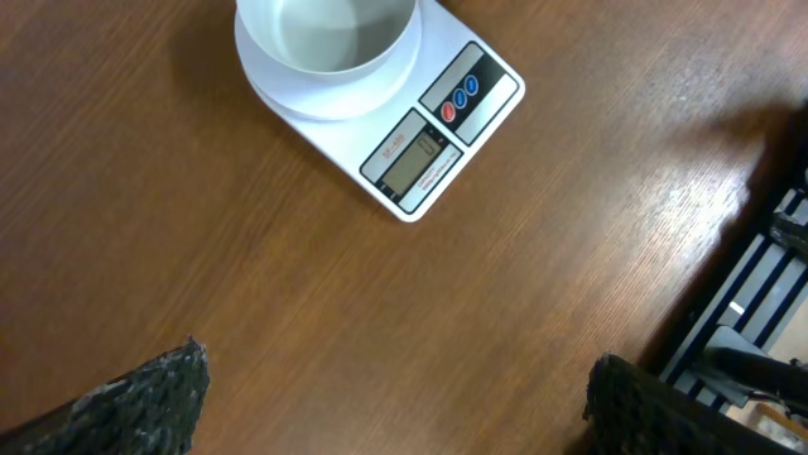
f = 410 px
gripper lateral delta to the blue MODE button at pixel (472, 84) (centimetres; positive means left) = -5.5
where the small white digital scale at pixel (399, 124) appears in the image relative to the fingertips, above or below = above
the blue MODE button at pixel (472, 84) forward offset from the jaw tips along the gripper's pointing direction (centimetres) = 27.8
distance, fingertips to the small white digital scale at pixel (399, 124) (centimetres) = 25.8
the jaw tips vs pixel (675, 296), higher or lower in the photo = lower
